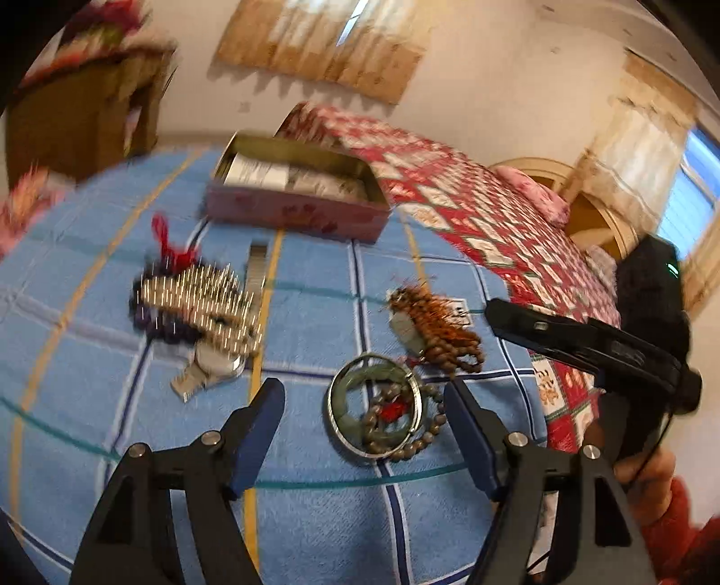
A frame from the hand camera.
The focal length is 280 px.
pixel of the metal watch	<212, 365>
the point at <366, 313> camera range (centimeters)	23
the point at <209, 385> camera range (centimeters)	14
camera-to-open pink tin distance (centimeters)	25
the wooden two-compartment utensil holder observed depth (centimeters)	wooden two-compartment utensil holder not found
